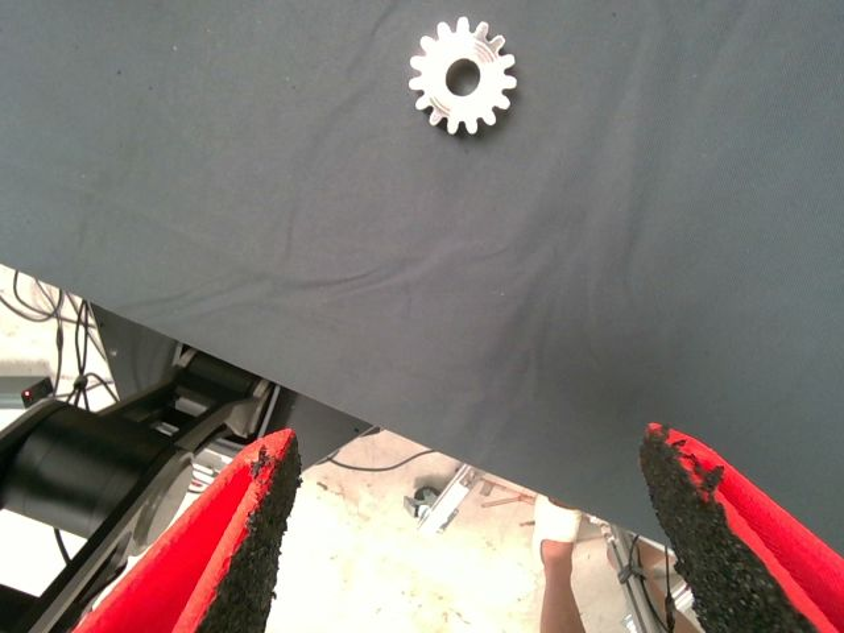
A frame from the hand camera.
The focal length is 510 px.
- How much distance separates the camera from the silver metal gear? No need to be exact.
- 25cm
